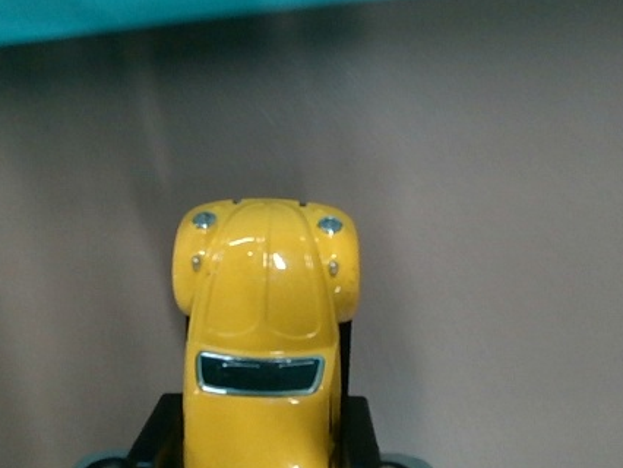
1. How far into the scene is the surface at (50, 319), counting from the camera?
Maybe 21.9 cm.
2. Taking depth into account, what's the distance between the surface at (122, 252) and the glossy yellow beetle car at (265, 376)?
roughly 10.5 cm
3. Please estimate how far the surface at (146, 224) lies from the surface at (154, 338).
4.5 cm
